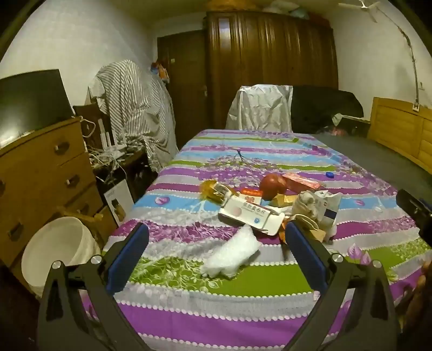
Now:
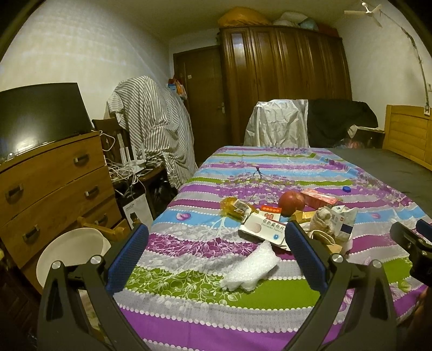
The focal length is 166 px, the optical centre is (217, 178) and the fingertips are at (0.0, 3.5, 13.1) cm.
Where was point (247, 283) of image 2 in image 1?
[228, 269]
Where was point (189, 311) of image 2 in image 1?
[170, 299]
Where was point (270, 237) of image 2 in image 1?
[250, 221]
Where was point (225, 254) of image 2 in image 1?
[205, 238]
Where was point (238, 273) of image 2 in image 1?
[219, 259]
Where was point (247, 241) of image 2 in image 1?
[228, 225]
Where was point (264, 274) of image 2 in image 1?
[245, 260]
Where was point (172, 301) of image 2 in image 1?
[152, 289]
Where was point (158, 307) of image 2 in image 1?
[139, 296]
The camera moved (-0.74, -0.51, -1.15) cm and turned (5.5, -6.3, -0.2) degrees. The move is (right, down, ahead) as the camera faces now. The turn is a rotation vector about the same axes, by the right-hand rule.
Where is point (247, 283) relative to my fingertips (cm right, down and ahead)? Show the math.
Match in image 1: (228, 269)
Lens distortion: too large to triangulate
Estimated depth ≈ 21.8 cm
Right of the camera ≈ 4.6 cm
Down from the camera ≈ 16.4 cm
Offset = (right, down, depth) - fingertips = (4.6, 16.4, 21.8) - (0.0, 3.5, 13.1) = (4.6, 12.9, 8.7) cm
Would the fingertips close on that exact spot? no
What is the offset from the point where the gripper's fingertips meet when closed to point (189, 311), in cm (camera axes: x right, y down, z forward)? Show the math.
Match in image 1: (170, 299)
Lens distortion: too large to triangulate
Estimated depth ≈ 18.3 cm
Right of the camera ≈ -4.1 cm
Down from the camera ≈ 19.6 cm
Offset = (right, down, depth) - fingertips = (-4.1, 19.6, 18.3) - (0.0, 3.5, 13.1) = (-4.1, 16.1, 5.2) cm
Would the fingertips close on that exact spot? no
